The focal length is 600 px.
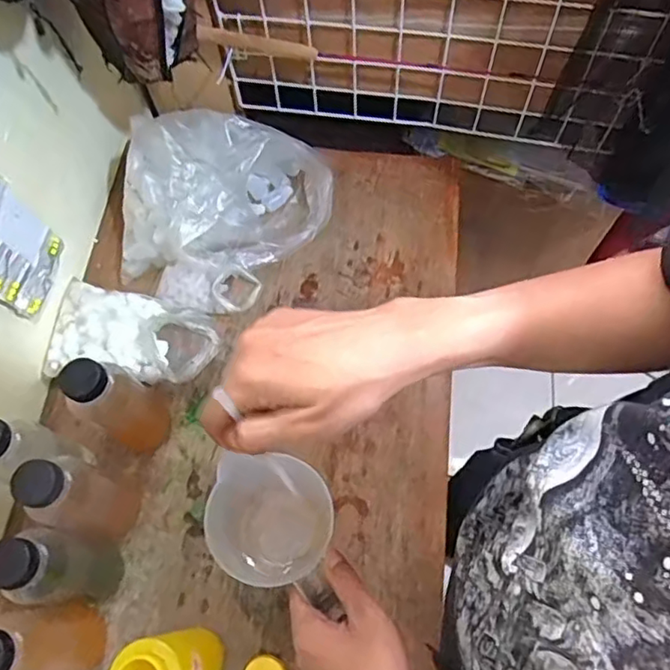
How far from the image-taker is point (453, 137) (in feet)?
3.08

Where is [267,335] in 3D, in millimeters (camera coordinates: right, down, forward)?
(-40, 0, 354)

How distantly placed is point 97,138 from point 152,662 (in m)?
0.66

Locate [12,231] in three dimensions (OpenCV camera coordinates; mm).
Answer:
(-330, -105, 613)

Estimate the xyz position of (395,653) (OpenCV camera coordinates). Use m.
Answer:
(0.042, 0.223, 0.419)

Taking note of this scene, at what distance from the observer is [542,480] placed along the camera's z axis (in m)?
0.34

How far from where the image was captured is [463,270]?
3.775ft

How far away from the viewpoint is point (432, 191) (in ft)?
2.77

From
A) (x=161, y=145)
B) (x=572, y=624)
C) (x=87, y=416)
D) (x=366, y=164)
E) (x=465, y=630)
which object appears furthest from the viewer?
(x=366, y=164)

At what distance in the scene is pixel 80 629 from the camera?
1.901 ft

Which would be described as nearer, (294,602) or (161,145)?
(294,602)

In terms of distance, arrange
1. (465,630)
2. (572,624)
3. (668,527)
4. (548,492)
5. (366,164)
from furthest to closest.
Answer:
(366,164) → (465,630) → (548,492) → (572,624) → (668,527)

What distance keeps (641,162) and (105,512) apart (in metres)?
0.78

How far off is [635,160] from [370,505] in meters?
0.57

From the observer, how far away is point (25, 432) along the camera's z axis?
0.57 meters

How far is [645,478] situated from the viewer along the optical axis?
295mm

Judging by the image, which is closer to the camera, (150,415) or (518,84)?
(150,415)

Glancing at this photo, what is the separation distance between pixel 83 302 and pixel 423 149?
1.888 feet

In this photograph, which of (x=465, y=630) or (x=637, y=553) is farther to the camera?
(x=465, y=630)

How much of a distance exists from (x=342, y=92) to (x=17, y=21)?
41.3 cm

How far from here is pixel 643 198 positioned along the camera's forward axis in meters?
0.80

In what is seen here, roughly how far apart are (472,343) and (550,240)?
0.80 metres

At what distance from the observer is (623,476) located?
0.31m
